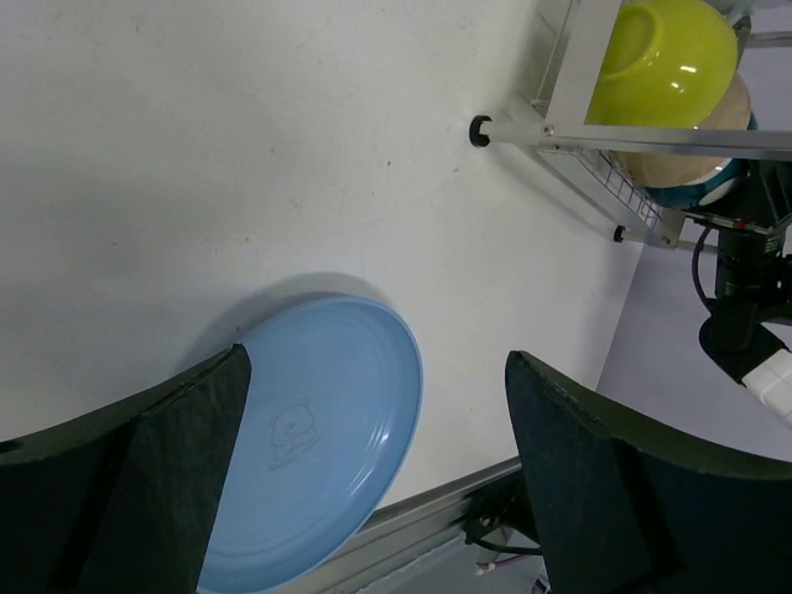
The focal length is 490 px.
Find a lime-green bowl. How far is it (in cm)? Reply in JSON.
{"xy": [670, 64], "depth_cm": 30.0}
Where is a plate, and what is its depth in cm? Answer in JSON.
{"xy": [337, 380], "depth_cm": 33.4}
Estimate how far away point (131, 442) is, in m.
0.08
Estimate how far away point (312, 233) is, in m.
0.29
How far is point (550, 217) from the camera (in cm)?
50.3
